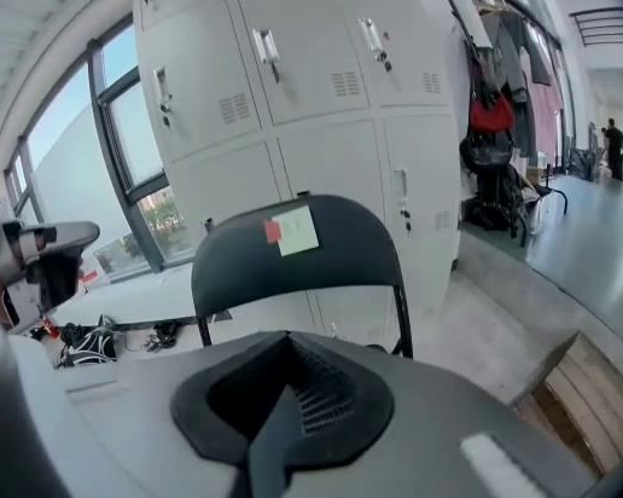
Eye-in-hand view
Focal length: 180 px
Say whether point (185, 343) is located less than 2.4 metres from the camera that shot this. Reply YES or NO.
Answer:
YES.
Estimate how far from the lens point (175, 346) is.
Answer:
Measured from the camera, point (175, 346) is 97.8 centimetres away.
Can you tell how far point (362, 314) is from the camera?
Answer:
Measured from the camera, point (362, 314) is 69.9 centimetres away.
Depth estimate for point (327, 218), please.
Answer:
Point (327, 218) appears at a camera distance of 33.5 centimetres.
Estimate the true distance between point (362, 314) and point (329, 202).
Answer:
Taking depth into account, point (362, 314) and point (329, 202) are 53.1 centimetres apart.
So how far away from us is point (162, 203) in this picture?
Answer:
The depth of point (162, 203) is 105.8 centimetres.
